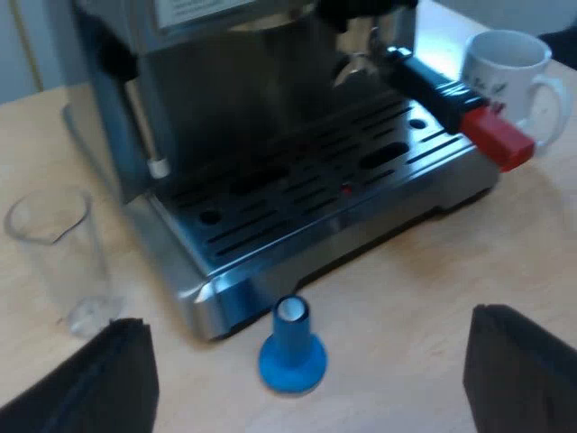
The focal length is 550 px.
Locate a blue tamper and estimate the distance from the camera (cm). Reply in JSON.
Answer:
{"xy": [292, 352], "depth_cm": 36.7}

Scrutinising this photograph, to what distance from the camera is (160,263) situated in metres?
0.408

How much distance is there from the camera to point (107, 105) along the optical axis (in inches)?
15.68

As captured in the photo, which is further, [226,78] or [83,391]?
[226,78]

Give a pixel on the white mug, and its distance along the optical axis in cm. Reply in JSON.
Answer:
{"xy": [509, 77], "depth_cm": 52.6}

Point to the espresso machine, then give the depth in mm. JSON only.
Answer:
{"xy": [270, 117], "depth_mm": 491}

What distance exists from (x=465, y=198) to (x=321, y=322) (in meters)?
0.186

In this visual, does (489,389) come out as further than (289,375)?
No

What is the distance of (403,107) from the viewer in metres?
0.543

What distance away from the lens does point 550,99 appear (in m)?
0.654

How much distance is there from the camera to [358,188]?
0.459m

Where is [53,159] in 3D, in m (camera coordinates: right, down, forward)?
(-0.257, -0.075, 0.583)

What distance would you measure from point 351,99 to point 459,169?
5.01 inches

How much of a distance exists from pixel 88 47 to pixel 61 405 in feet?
1.114

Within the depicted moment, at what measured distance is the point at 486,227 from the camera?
50.5 cm

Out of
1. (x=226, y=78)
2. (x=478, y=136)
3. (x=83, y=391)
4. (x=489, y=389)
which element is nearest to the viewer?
(x=83, y=391)

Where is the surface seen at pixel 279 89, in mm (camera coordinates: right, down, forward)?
(-15, -123, 478)

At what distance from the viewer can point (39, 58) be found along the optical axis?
1153 millimetres

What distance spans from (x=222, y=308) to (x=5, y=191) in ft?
0.970

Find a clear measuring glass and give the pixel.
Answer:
[59,257]

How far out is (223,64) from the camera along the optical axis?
435 millimetres
